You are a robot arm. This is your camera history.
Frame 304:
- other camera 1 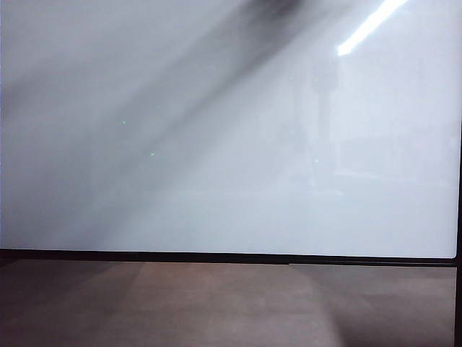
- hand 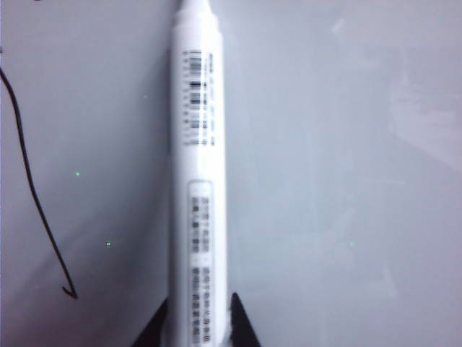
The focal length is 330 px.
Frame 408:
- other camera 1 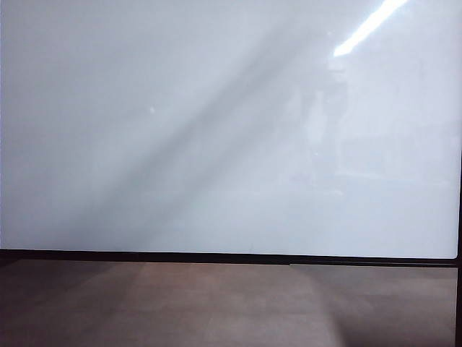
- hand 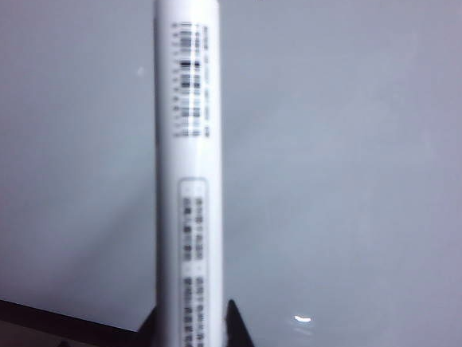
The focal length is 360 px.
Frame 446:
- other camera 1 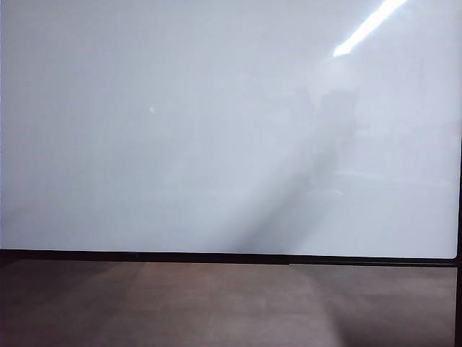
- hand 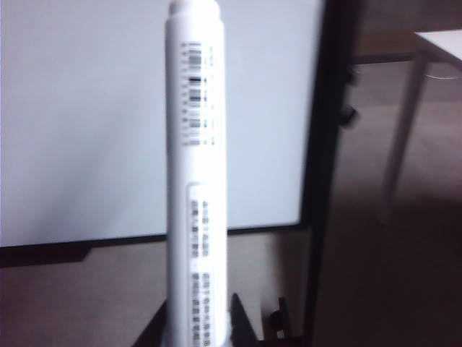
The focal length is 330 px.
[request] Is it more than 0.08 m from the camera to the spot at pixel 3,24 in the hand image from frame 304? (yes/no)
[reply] yes
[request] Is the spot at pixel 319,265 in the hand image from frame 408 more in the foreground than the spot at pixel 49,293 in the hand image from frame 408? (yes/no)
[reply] yes
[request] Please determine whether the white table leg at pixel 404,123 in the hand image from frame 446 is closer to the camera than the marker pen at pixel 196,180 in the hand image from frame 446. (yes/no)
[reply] no
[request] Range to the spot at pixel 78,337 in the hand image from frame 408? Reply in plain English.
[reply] The spot at pixel 78,337 in the hand image from frame 408 lies at roughly 0.607 m from the camera.
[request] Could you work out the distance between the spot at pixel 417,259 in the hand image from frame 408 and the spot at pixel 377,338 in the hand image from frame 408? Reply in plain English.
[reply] A straight line from the spot at pixel 417,259 in the hand image from frame 408 to the spot at pixel 377,338 in the hand image from frame 408 would be 0.132 m long.
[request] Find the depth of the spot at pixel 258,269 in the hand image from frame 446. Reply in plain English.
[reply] Seen from the camera, the spot at pixel 258,269 in the hand image from frame 446 lies at a depth of 1.292 m.
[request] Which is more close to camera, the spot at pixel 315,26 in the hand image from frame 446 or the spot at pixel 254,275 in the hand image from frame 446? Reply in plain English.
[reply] Checking the spot at pixel 315,26 in the hand image from frame 446 against the spot at pixel 254,275 in the hand image from frame 446, the one with less depth is the spot at pixel 315,26 in the hand image from frame 446.
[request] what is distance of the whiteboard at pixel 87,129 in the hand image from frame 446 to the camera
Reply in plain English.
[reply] From the lens, the whiteboard at pixel 87,129 in the hand image from frame 446 is about 0.387 m away.
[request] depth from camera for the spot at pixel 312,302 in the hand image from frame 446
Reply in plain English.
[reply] The distance between the lens and the spot at pixel 312,302 in the hand image from frame 446 is 0.588 m.
